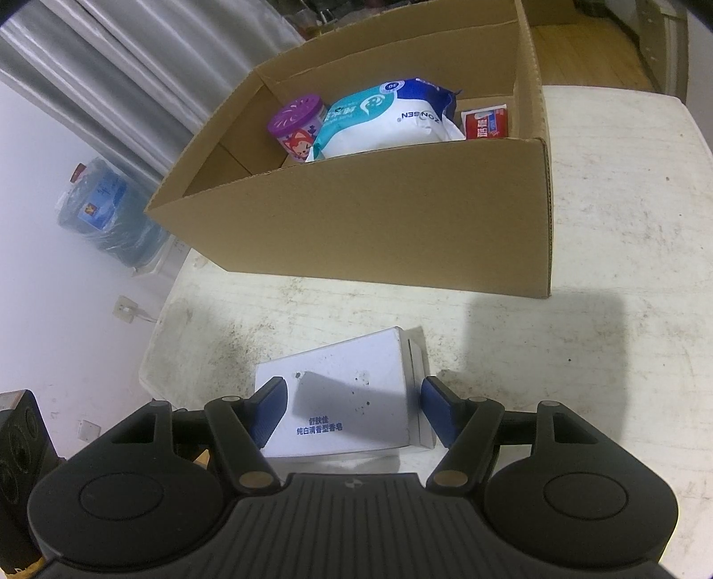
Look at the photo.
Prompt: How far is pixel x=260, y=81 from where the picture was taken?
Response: 31.5 centimeters

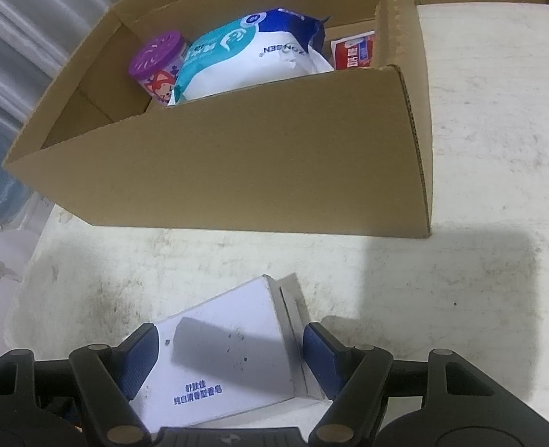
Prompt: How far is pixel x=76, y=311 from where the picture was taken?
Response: 27.7 centimeters

